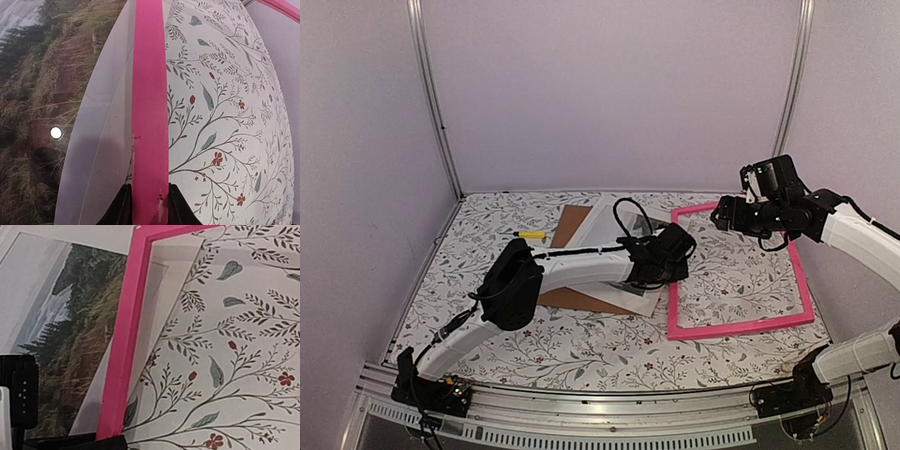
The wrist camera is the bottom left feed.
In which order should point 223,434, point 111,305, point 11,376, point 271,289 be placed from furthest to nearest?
point 111,305, point 271,289, point 223,434, point 11,376

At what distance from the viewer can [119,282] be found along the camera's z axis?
383 mm

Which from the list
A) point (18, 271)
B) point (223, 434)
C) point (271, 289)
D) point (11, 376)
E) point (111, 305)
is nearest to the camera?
point (11, 376)

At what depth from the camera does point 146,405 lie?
0.325m

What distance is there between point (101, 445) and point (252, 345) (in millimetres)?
173

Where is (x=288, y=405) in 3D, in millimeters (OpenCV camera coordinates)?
(131, 63, 289)

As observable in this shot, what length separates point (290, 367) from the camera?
0.987 ft

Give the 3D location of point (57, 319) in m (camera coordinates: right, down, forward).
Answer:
(-0.111, -0.022, 0.387)

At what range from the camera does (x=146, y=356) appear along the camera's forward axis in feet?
1.123

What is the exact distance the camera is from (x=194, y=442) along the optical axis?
300mm

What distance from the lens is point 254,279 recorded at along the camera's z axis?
344 mm

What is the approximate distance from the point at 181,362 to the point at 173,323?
0.144ft

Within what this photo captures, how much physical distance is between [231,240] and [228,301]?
81 mm

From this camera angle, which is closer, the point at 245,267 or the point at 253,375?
the point at 253,375

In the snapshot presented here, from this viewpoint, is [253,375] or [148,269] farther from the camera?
[148,269]

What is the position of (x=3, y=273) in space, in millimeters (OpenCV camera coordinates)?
(-215, -94, 447)

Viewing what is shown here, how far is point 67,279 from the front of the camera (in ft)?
1.334

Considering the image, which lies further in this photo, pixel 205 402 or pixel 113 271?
pixel 113 271

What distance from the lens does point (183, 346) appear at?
0.338 m

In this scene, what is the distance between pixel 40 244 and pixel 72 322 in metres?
0.150

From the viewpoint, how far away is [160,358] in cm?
34.0

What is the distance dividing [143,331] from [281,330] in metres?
0.144

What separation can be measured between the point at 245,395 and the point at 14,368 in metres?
0.207
